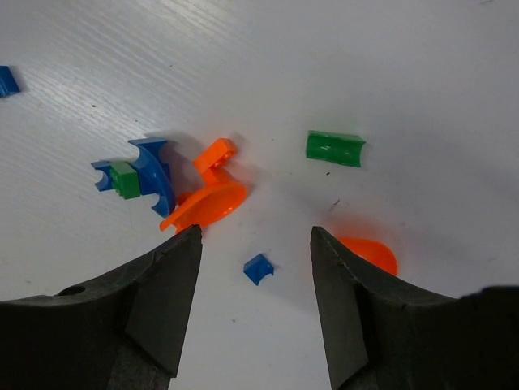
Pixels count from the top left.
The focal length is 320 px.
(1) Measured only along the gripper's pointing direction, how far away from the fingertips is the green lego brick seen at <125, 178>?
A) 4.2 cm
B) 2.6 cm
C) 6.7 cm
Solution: A
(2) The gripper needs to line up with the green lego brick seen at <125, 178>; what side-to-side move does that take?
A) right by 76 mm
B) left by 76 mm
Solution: B
